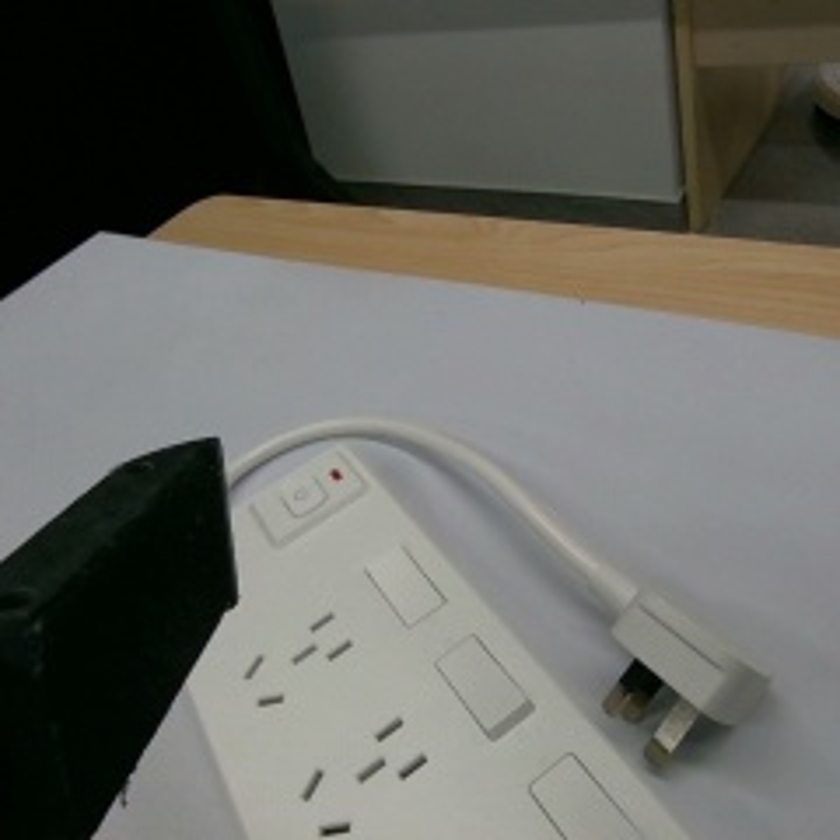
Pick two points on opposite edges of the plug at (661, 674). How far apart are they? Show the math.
Physical size ≈ 3.2 cm
Edges: (613, 630), (711, 720)
Size in the image = sqrt((711 - 613)^2 + (720 - 630)^2) = 133 px
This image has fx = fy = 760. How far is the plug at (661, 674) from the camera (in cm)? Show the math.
Distance = focal length * physical size / size in the image = 760 * 3.2 / 133 = 18.3 cm
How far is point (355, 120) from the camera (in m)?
1.70
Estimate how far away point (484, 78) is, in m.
1.49
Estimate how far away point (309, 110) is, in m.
1.74
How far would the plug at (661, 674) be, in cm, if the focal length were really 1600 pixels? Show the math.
Distance = focal length * physical size / size in the image = 1600 * 3.2 / 133 = 38.5 cm
